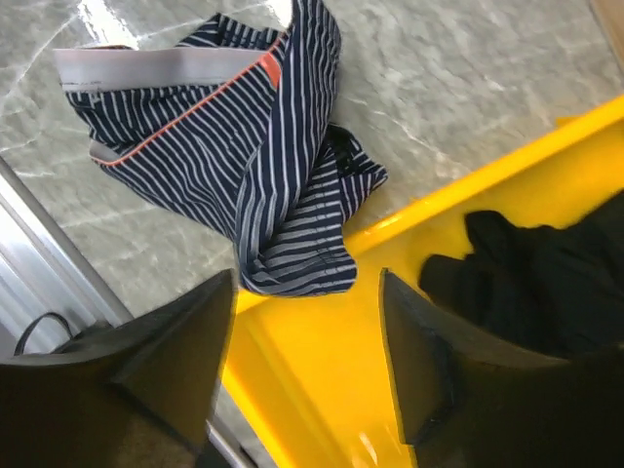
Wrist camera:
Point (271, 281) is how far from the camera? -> 203 mm
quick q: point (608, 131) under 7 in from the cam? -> no
